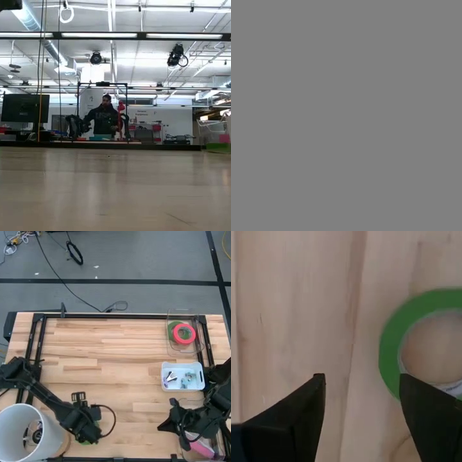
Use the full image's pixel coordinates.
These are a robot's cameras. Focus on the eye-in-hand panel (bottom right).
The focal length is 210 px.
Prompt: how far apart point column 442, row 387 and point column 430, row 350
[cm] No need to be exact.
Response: Approximately 4 cm.

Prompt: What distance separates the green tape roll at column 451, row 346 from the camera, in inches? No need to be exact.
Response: Roughly 8 in.

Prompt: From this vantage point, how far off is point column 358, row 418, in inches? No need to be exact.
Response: Depth: 10 in.

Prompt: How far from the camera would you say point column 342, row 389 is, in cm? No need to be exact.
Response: Roughly 24 cm.

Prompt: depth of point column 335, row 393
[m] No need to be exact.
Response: The camera is 0.24 m from point column 335, row 393.

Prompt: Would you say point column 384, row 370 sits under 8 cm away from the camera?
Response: No.

